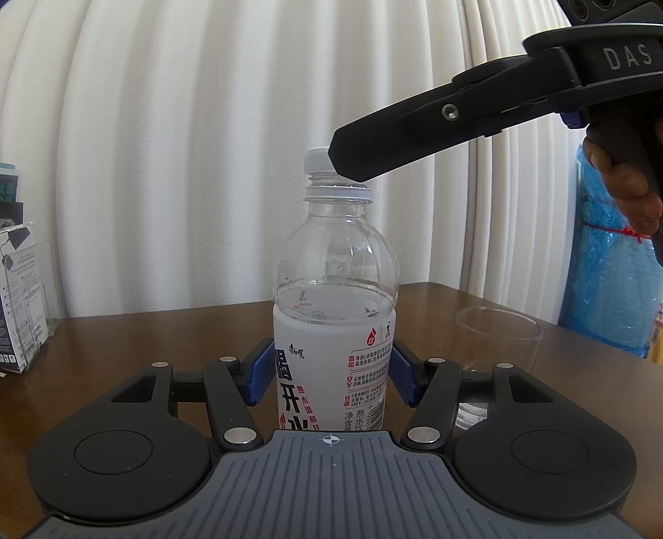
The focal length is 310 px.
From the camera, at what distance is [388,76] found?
0.55m

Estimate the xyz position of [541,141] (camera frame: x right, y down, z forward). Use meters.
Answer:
(0.716, -0.457, 0.821)

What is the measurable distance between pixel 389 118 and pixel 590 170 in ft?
4.78

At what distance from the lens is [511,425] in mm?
59

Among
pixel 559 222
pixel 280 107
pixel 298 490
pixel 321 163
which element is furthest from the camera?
pixel 559 222

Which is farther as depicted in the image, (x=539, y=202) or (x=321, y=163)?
(x=539, y=202)

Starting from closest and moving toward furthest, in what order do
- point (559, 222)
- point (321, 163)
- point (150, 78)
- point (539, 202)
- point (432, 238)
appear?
point (321, 163) < point (150, 78) < point (432, 238) < point (539, 202) < point (559, 222)

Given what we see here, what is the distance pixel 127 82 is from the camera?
340 millimetres

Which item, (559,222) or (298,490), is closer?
(298,490)

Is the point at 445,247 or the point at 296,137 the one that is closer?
the point at 296,137

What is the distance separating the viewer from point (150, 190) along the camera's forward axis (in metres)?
0.40

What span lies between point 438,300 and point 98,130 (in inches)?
25.67

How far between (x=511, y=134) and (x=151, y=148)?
875mm

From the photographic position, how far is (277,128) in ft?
1.61

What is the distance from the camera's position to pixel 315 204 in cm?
12.7

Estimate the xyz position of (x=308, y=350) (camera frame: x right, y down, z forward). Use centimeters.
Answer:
(-1.0, 3.1, 12.3)

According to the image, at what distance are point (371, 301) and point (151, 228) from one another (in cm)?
41.8

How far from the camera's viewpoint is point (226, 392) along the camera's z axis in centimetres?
7.8

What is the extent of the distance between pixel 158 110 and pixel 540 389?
53.2cm

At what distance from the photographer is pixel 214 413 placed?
6.8cm

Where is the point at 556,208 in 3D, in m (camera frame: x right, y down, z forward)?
(0.837, -0.245, 0.929)

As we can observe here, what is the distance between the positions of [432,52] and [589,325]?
1.24 m

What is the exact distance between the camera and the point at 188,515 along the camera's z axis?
3.6 centimetres
